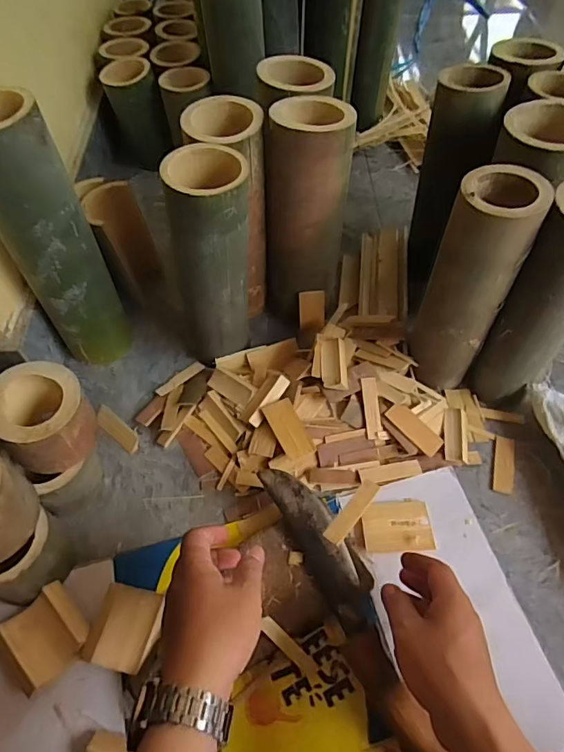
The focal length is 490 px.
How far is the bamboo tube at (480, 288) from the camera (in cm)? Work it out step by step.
Opposite edges: (521, 166), (419, 381)
True size ≈ 26.5 cm
Apparent size = √((521 − 419)² + (381 − 166)²) = 238 px
Distance = focal length × true size / apparent size = 490 × 26.5 / 238 = 54.6 cm
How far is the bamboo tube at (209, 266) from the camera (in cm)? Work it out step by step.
Opposite edges: (201, 142), (233, 353)
True size ≈ 24.8 cm
Apparent size = √((233 − 201)² + (353 − 142)²) = 213 px
Distance = focal length × true size / apparent size = 490 × 24.8 / 213 = 57.1 cm
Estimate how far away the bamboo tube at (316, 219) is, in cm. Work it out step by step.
Opposite edges: (294, 96), (294, 318)
True size ≈ 28.1 cm
Apparent size = 318 − 96 = 222 px
Distance = focal length × true size / apparent size = 490 × 28.1 / 222 = 62.0 cm
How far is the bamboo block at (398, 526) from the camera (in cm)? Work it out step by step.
Opposite edges: (361, 526), (431, 527)
True size ≈ 7.6 cm
Apparent size = √((431 − 361)² + (527 − 526)²) = 70 px
Distance = focal length × true size / apparent size = 490 × 7.6 / 70 = 53.2 cm
